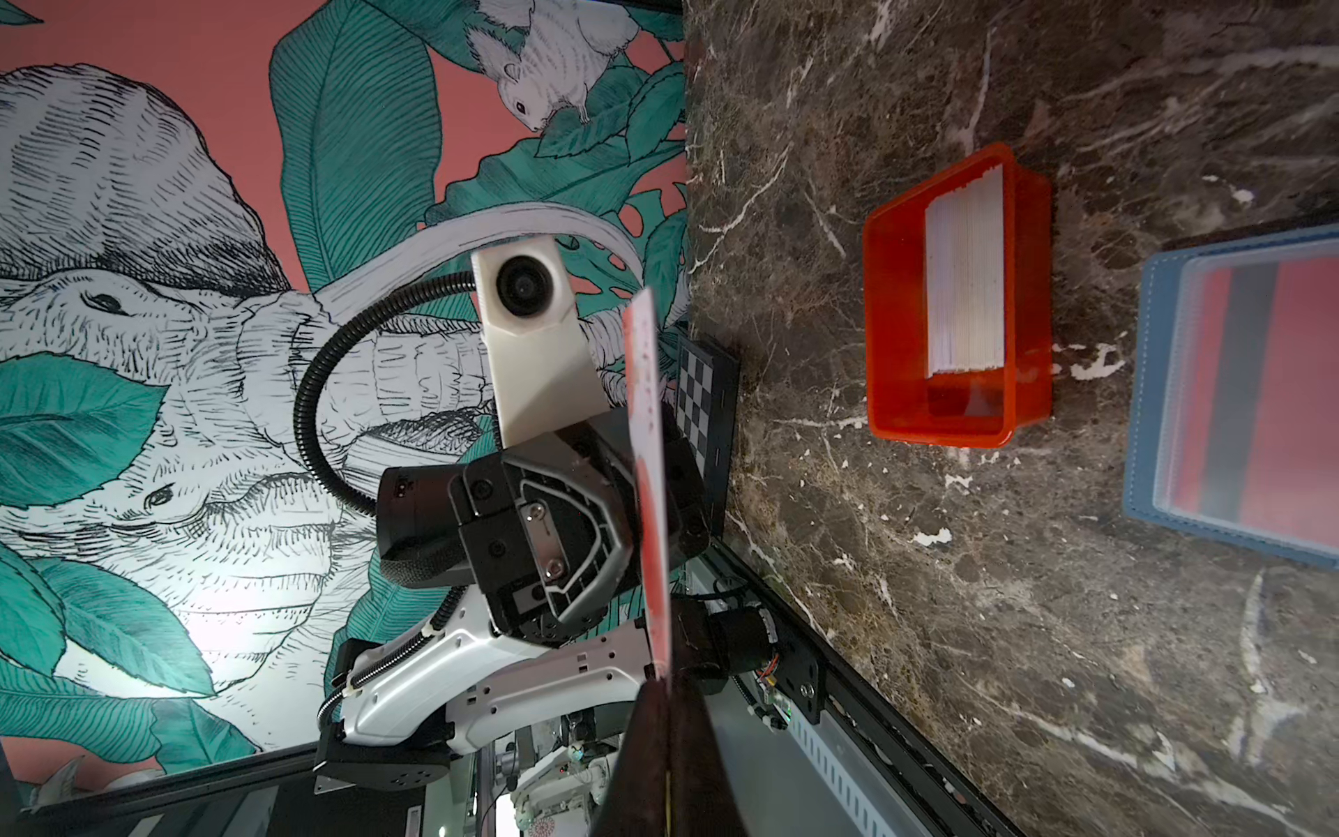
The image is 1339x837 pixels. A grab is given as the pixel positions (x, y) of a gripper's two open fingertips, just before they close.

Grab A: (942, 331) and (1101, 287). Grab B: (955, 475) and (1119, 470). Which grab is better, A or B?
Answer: A

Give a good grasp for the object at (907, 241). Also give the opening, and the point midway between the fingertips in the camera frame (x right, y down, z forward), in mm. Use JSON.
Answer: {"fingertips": [[944, 381], [1087, 436]], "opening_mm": 80, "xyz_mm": [180, -15, 248]}

